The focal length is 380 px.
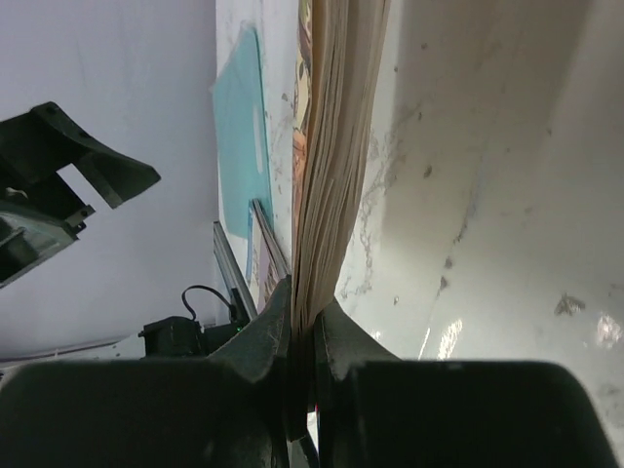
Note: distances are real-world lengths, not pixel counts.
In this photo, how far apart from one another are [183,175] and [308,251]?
72.0cm

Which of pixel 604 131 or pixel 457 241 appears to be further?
pixel 457 241

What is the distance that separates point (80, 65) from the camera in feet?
1.98

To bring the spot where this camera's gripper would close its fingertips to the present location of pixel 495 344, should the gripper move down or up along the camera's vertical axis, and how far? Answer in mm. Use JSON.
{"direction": "down", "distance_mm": 25}

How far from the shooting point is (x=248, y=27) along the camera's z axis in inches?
17.23

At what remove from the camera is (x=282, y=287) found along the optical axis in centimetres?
13.2

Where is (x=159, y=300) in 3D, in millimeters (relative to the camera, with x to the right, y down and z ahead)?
(-351, 154, 887)

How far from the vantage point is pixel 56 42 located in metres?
0.58

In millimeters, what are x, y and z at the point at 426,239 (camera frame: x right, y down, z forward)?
(59, 2, 192)

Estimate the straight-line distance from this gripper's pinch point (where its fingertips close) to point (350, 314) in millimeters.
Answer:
140

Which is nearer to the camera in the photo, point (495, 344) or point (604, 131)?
point (604, 131)

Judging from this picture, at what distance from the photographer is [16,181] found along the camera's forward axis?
0.30 metres

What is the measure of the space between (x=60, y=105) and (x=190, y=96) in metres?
0.21

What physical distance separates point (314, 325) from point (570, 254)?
91mm

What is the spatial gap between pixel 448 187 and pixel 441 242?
2.7cm

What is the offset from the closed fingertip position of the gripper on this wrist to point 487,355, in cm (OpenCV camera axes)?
(7.8, 3.1, 1.5)

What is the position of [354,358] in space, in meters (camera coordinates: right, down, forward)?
(0.009, 0.024, 0.075)

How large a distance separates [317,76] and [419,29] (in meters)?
0.13

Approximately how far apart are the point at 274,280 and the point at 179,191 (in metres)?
0.45

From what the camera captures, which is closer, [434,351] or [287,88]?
[434,351]

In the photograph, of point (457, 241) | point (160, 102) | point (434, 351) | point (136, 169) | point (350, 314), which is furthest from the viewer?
point (160, 102)

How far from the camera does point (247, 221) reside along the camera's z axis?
1.794 feet

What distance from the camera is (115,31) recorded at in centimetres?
59.8

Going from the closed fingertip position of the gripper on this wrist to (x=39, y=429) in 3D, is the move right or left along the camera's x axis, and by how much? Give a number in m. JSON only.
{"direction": "left", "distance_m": 0.020}

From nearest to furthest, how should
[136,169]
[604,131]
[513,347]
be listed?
[604,131], [513,347], [136,169]

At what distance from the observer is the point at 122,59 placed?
620 mm

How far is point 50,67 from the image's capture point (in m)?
0.59
